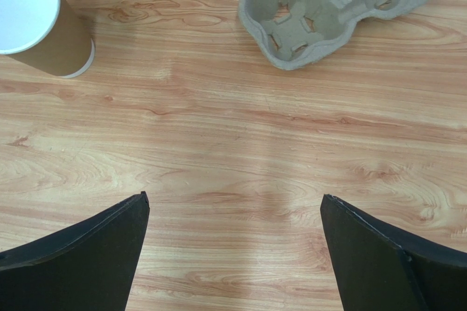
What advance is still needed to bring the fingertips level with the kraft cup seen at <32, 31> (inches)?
6.5 in from the fingertips.
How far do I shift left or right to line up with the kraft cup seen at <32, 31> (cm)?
Roughly 17.0 cm to the left for the kraft cup seen at <32, 31>.
